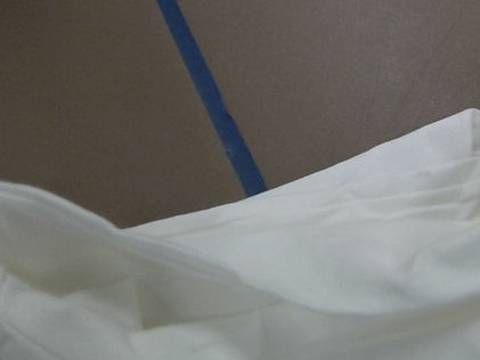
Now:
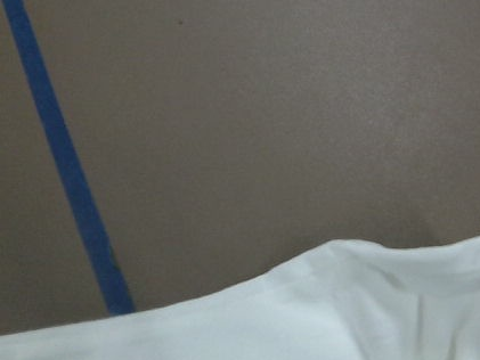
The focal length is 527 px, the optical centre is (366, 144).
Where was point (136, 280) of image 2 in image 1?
[246, 125]
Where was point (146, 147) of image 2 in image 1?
[249, 27]
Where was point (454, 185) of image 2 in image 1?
out of view
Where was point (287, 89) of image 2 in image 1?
out of view
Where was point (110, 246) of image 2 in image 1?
[223, 100]
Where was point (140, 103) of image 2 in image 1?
out of view
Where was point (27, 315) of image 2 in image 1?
[158, 150]
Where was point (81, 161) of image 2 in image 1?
[195, 37]
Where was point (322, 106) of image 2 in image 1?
out of view
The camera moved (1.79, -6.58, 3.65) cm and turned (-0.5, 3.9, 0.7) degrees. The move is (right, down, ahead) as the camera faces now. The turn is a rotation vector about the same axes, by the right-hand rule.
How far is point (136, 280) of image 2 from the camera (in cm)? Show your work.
In image 1: (246, 125)
Lens distortion: small
Without the rotation = (246, 125) rotated by (0.5, -3.9, -0.7) degrees = (207, 122)
Disparity in y = 122 - 280 = -158 px
Pixels from centre = 122 - 144 = -22 px
Depth = (focal length * move down - pixels from centre * move ahead) / disparity = (527 * (-6.58) - (-22) * 3.65) / (-158) = (-3467.66 - (-80.3)) / (-158) = -3387.36 / (-158) = 21.4 cm
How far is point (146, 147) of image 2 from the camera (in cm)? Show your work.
In image 1: (249, 27)
Lens distortion: small
Without the rotation = (249, 27) rotated by (0.5, -3.9, -0.7) degrees = (209, 22)
Disparity in y = 22 - 147 = -125 px
Pixels from centre = 22 - 144 = -122 px
Depth = (focal length * move down - pixels from centre * move ahead) / disparity = (527 * (-6.58) - (-122) * 3.65) / (-125) = (-3467.66 - (-445.3)) / (-125) = -3022.36 / (-125) = 24.2 cm
